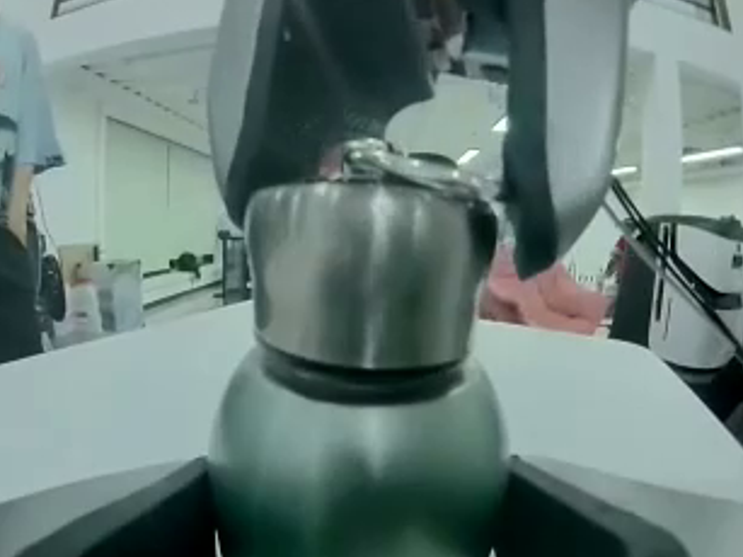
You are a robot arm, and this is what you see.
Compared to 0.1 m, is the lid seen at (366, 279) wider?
No.
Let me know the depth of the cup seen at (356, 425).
Around 0.071 m.
